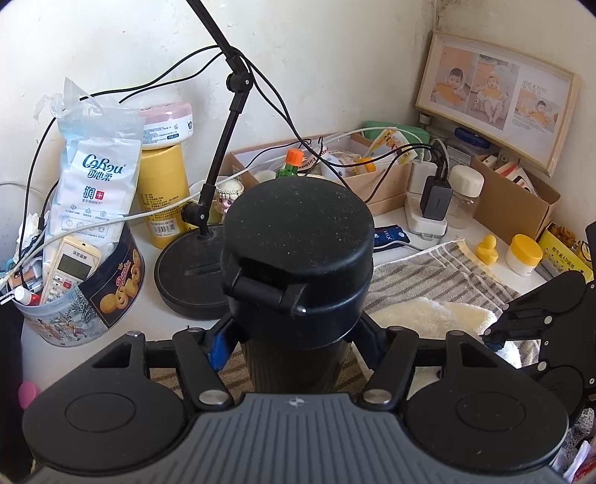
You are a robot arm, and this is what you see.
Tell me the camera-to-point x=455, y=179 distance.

Looks like 42 centimetres.

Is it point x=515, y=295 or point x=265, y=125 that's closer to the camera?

Point x=515, y=295, it seems.

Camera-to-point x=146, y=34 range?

I'd say 28 centimetres.

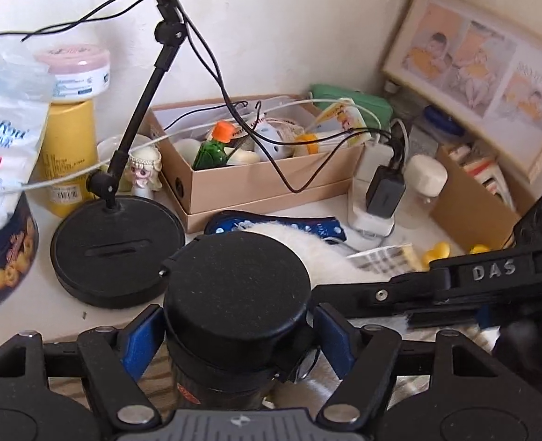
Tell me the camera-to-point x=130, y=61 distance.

Looks like 42 centimetres.

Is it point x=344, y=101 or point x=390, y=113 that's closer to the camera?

Point x=344, y=101, it seems.

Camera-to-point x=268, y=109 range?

I'd say 57 centimetres.

